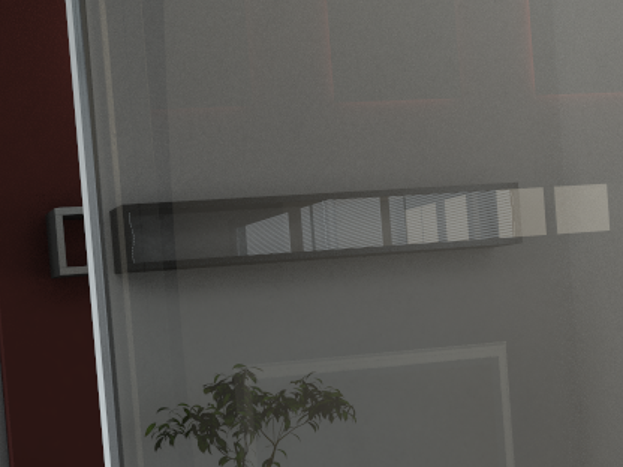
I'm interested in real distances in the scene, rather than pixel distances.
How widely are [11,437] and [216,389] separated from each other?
4.97 meters

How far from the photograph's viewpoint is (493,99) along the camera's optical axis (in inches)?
29.8

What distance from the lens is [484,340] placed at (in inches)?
30.7

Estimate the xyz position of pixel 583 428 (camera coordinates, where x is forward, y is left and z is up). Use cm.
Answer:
(68, -14, -10)

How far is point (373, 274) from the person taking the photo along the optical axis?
937mm

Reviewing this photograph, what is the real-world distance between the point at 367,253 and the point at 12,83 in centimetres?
552

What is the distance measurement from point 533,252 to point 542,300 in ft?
0.09

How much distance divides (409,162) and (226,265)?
1.49ft

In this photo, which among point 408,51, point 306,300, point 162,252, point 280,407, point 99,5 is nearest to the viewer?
point 408,51

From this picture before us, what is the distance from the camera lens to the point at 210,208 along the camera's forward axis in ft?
4.39

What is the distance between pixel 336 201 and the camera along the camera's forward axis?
999mm

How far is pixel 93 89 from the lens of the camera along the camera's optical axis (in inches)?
74.5

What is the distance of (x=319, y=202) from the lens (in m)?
1.03

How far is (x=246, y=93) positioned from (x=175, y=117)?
0.87 ft

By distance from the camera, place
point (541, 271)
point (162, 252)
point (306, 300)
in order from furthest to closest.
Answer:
point (162, 252) → point (306, 300) → point (541, 271)

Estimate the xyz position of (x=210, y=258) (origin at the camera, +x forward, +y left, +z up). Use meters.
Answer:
(1.35, 0.10, -0.03)

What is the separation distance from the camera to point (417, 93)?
85 cm

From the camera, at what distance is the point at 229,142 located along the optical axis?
1257mm

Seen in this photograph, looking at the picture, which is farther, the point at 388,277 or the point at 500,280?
the point at 388,277

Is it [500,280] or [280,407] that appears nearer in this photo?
[500,280]

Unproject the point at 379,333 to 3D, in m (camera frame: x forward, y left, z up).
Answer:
(0.93, -0.05, -0.07)

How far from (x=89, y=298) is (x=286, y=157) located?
17.3ft

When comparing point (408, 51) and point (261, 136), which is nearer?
point (408, 51)
